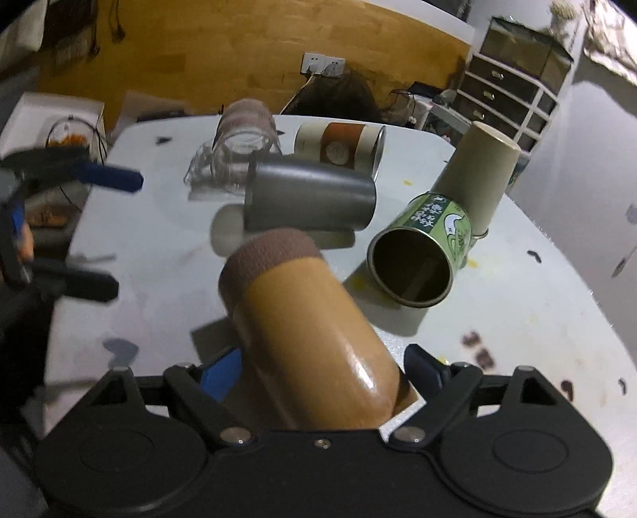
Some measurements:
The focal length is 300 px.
Width of the metal cup at [414, 259] greater than 3 centimeters? Return JSON. Answer: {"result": true}
How far into the scene is the metal cup at [414, 259], counting from the camera in centimetres? Return JSON. Answer: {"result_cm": 24.0}
